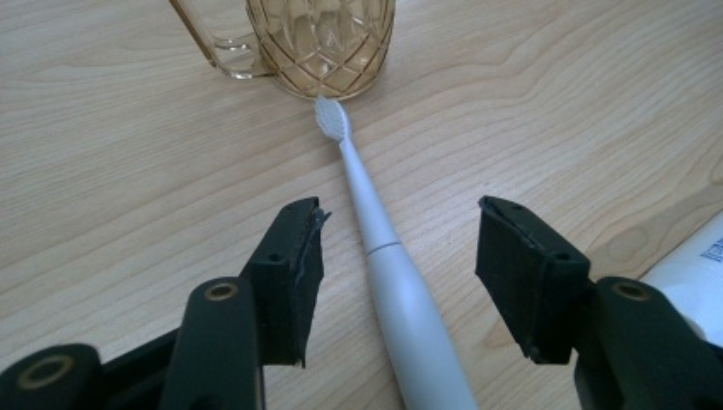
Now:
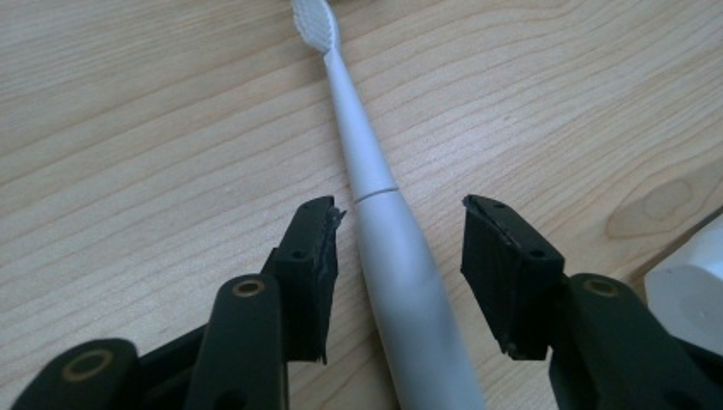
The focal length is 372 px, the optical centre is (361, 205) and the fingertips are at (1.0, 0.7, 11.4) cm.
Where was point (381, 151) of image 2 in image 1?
[386, 213]
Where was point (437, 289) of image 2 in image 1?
[438, 320]
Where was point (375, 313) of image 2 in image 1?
[387, 340]
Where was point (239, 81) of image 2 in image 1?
[274, 163]
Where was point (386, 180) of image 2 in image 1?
[391, 235]
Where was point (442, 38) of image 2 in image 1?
[430, 124]
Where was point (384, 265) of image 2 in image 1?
[392, 303]
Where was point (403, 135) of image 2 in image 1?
[403, 201]
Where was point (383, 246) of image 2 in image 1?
[390, 288]
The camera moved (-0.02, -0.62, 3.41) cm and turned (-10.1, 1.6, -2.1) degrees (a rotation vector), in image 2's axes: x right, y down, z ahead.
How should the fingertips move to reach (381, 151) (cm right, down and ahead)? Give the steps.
In image 1: (386, 213)
Lens distortion: small
Corrected for the turn = (386, 213) rotated by (10.1, -1.6, 2.1) degrees = (377, 148)
Parallax in x = 377 - 381 = -4 px, too small to triangulate
Depth by eye: about 13.1 cm
Right of the camera = (x - centre x) * depth / focal length = (381 - 361) * 13.1 / 372 = 0.7 cm
Down from the camera = (y - centre y) * depth / focal length = (151 - 205) * 13.1 / 372 = -1.9 cm
Offset = (right, down, depth) - fingertips = (0.7, -1.9, 13.1) - (1.0, 0.7, 11.4) = (-0.3, -2.6, 1.7) cm
Between the fingers? no
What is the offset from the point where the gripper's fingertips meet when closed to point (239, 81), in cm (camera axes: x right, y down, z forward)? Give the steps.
In image 1: (274, 163)
Lens distortion: small
Corrected for the turn = (274, 163) rotated by (10.1, -1.6, 2.1) degrees = (262, 90)
Parallax in x = 262 - 239 = 23 px
Pixels from centre = 262 - 361 = -99 px
Depth = (focal length * move right - pixels from centre * move ahead) / parallax = (372 * (-0.02) - (-99) * 3.41) / 23 = (-7.44 - (-337.59)) / 23 = 330.15 / 23 = 14.4 cm
Right of the camera = (x - centre x) * depth / focal length = (239 - 361) * 14.4 / 372 = -4.7 cm
Down from the camera = (y - centre y) * depth / focal length = (81 - 205) * 14.4 / 372 = -4.8 cm
Offset = (right, down, depth) - fingertips = (-4.7, -4.8, 14.4) - (1.0, 0.7, 11.4) = (-5.7, -5.5, 3.0) cm
Between the fingers? no
